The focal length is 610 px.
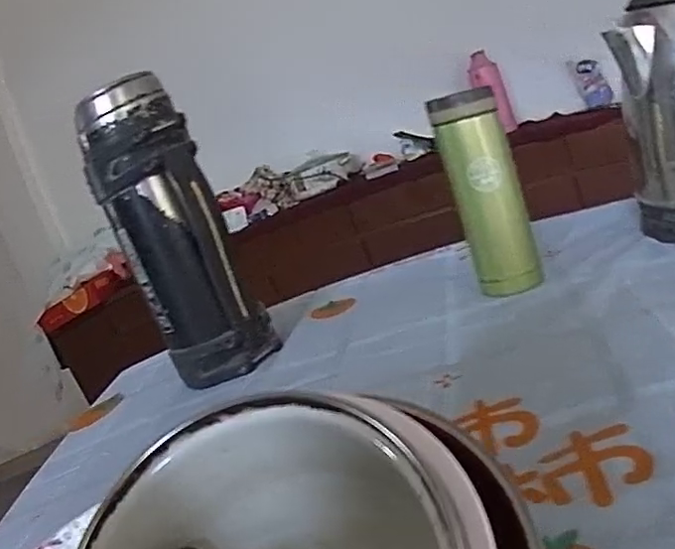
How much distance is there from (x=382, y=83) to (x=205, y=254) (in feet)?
6.93

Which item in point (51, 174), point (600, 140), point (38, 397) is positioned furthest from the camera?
point (38, 397)

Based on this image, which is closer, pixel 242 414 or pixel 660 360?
pixel 242 414

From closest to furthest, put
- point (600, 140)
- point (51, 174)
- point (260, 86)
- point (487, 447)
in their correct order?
point (487, 447) < point (600, 140) < point (260, 86) < point (51, 174)

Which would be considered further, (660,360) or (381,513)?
(660,360)

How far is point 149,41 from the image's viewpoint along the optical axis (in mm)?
2661

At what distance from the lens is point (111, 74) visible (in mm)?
2744

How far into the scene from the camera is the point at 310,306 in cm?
74.1

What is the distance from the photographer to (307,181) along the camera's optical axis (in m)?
2.49

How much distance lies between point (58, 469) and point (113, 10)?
104.86 inches

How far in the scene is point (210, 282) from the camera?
600 millimetres

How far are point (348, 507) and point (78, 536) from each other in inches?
11.55

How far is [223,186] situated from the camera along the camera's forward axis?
280.1cm

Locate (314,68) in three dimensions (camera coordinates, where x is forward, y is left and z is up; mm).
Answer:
(2559, 137, 905)

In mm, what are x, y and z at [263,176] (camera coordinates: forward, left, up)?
(2716, 339, 449)

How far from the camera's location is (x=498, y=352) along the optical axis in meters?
0.42

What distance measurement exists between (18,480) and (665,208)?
4067 mm

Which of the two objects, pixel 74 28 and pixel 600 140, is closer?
pixel 600 140

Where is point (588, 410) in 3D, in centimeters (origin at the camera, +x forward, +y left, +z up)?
(30.8, -13.7, -7.2)

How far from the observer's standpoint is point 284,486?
0.512 ft

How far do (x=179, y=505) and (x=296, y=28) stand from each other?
8.663 feet

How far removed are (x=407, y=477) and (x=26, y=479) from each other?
403.9cm

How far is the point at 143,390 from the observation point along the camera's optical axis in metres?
0.74
